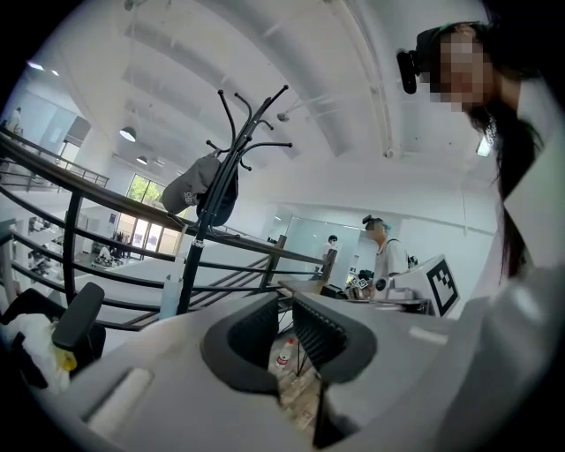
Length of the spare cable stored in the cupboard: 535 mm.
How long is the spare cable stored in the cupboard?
535 mm.

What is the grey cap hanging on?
The black coat rack.

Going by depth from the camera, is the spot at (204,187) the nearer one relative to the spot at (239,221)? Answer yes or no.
yes

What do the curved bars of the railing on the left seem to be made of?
They seem to be made of dark painted metal.

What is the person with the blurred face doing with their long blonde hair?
The hair is dark, not blonde.

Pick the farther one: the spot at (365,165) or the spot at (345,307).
That would be the spot at (365,165).

